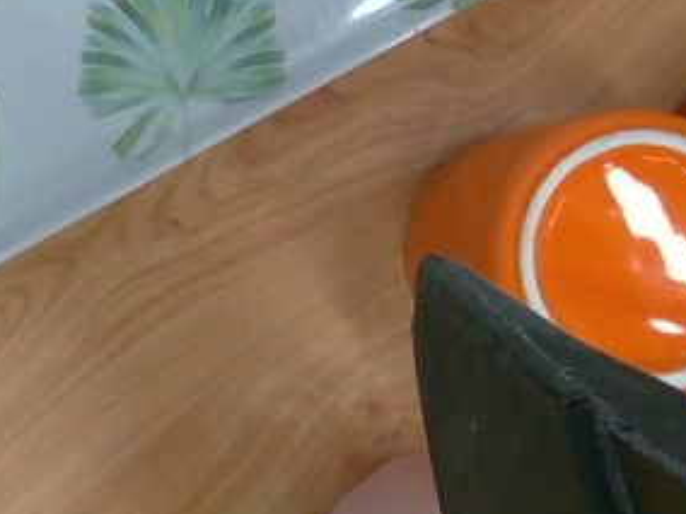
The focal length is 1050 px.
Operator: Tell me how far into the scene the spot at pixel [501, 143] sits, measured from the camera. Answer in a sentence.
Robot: I'd say 12.9 inches.
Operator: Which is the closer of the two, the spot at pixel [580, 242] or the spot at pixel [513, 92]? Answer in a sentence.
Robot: The spot at pixel [580, 242] is closer to the camera.
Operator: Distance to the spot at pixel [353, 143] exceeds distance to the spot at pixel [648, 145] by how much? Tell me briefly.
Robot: 2.9 inches.
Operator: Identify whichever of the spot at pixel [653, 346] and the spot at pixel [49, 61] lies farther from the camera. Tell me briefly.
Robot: Looks like the spot at pixel [49, 61].
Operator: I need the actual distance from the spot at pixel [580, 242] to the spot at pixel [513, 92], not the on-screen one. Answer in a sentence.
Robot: My estimate is 3.9 inches.
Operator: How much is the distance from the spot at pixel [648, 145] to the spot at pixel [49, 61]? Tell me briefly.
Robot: roughly 7.5 inches
